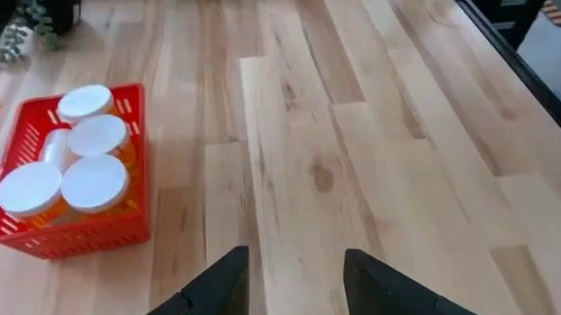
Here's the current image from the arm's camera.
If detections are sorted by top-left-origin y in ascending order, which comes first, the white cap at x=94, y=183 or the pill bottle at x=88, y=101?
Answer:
The pill bottle.
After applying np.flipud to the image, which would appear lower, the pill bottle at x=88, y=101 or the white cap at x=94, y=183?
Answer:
The pill bottle.
